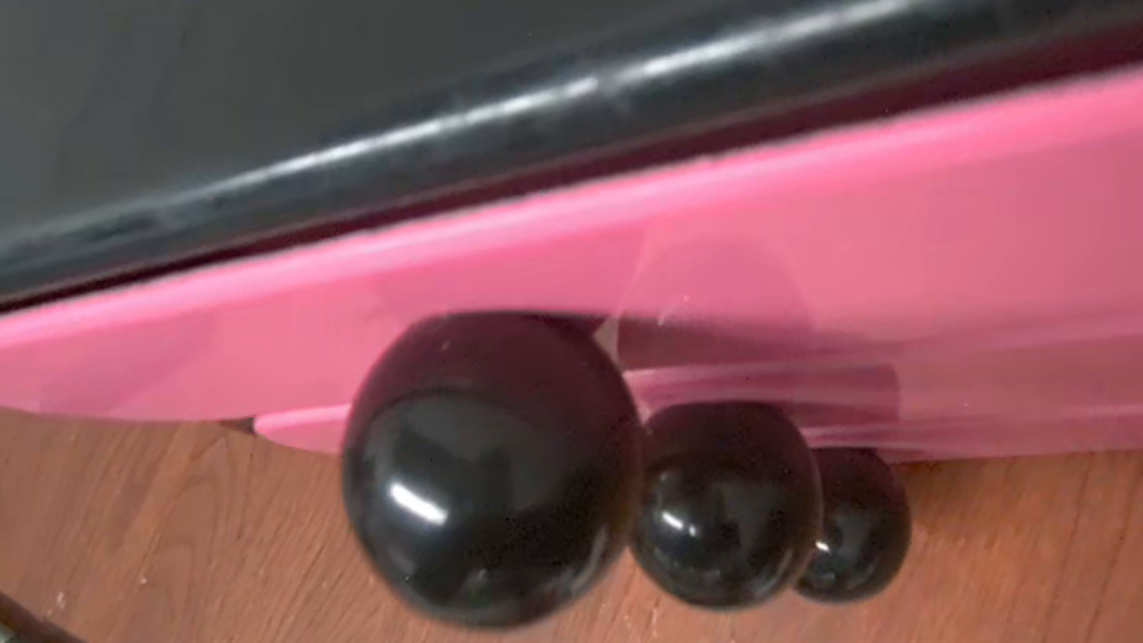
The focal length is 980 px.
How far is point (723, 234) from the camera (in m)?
0.070
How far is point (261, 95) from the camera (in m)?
0.077
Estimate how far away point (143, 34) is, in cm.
8.6
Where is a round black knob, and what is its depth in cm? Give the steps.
Position in the image: (490, 467)
Opposite edges: (491, 313), (491, 629)
Span in pixels = 629 − 313 = 316 px
Real span ≈ 2.6 cm
Depth = focal length × real span ÷ span in pixels = 980 × 2.6 ÷ 316 = 8.1 cm
